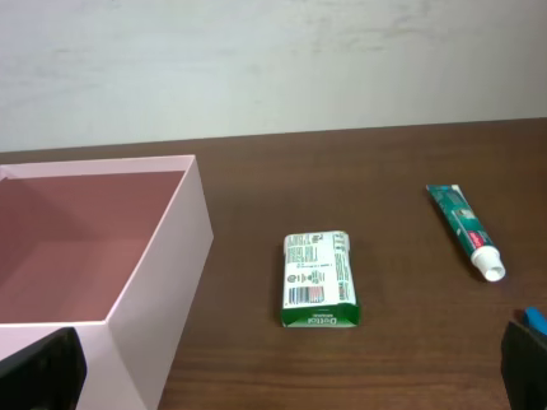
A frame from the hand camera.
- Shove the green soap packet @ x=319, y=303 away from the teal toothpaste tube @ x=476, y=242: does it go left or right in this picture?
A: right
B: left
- B
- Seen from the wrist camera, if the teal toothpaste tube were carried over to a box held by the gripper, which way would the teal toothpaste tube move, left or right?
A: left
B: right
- A
